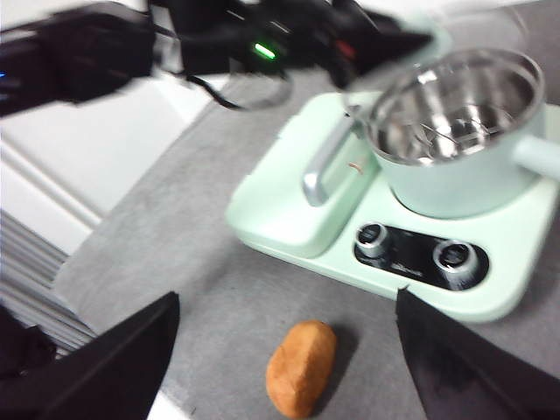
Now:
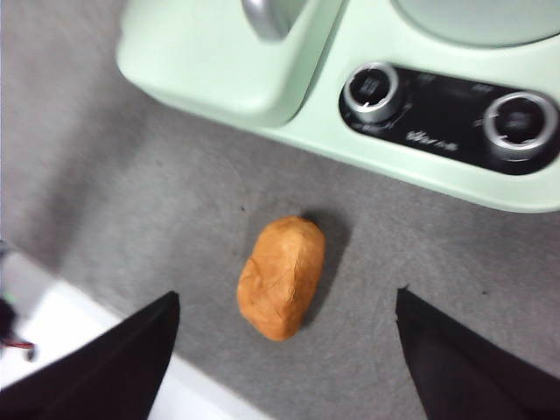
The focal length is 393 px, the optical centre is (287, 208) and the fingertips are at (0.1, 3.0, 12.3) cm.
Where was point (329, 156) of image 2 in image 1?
[344, 280]
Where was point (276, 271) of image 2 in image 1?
[296, 354]
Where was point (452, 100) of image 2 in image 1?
[419, 245]
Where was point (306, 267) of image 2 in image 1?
[318, 353]
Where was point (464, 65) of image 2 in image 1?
[428, 227]
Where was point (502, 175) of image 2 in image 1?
[449, 291]
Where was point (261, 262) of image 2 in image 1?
[286, 347]
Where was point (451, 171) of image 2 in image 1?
[418, 288]
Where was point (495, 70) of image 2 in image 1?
[444, 231]
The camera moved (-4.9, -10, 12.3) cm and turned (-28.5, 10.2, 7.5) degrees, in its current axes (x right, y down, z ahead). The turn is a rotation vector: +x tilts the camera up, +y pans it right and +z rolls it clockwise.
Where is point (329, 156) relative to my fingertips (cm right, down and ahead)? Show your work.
Match in image 1: (344, 280)
Lens distortion: small
With the camera's turn undone = (344, 280) rotated by (28.5, -10.2, -7.5) degrees = (269, 76)
Shift in y = 76 - 156 = -80 px
Pixels from centre = 76 - 208 = -132 px
Depth = (focal length * move down - pixels from centre * move ahead) / shift = (393 * (-10) - (-132) * 12.3) / (-80) = (-3930 - (-1623.6)) / (-80) = -2306.4 / (-80) = 28.8 cm
Right of the camera = (x - centre x) * depth / focal length = (329 - 287) * 28.8 / 393 = 3.1 cm
Down from the camera = (y - centre y) * depth / focal length = (156 - 208) * 28.8 / 393 = -3.8 cm
From the fingertips = (right, down, depth) - fingertips = (3.1, -3.8, 28.8) - (0.1, 3.0, 12.3) = (3.0, -6.8, 16.5) cm
Between the fingers? no
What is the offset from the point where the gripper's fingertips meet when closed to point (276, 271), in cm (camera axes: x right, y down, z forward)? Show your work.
Match in image 1: (296, 354)
Lens distortion: small
With the camera's turn undone = (296, 354) rotated by (28.5, -10.2, -7.5) degrees = (231, 155)
Shift in y = 155 - 271 = -116 px
Pixels from centre = 155 - 208 = -53 px
Depth = (focal length * move down - pixels from centre * move ahead) / shift = (393 * (-10) - (-53) * 12.3) / (-116) = (-3930 - (-651.9)) / (-116) = -3278.1 / (-116) = 28.3 cm
Right of the camera = (x - centre x) * depth / focal length = (276 - 287) * 28.3 / 393 = -0.8 cm
Down from the camera = (y - centre y) * depth / focal length = (271 - 208) * 28.3 / 393 = 4.5 cm
From the fingertips = (right, down, depth) - fingertips = (-0.8, 4.5, 28.3) - (0.1, 3.0, 12.3) = (-0.9, 1.5, 16.0) cm
Between the fingers? no
